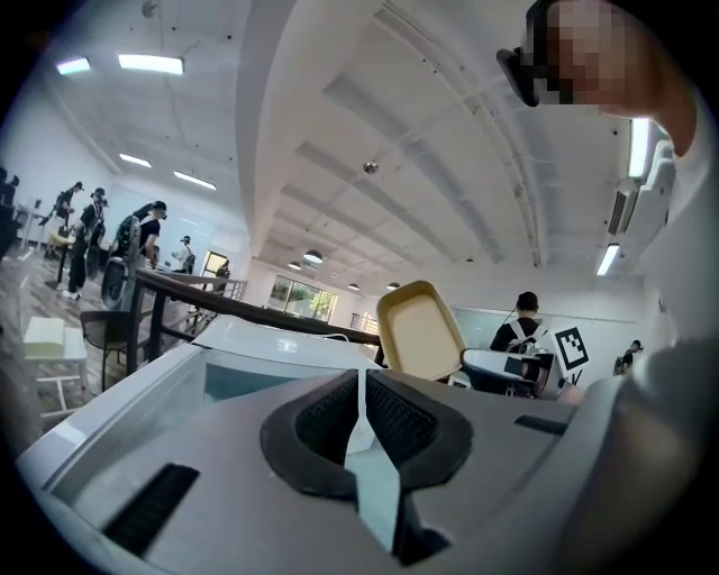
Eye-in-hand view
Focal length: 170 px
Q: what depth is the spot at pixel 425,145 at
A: The picture puts the spot at pixel 425,145 at a depth of 2.01 m.
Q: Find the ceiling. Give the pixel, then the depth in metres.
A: 372,136, 2.14 m
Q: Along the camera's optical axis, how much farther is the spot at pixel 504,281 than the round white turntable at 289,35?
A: I don't see any round white turntable in this image.
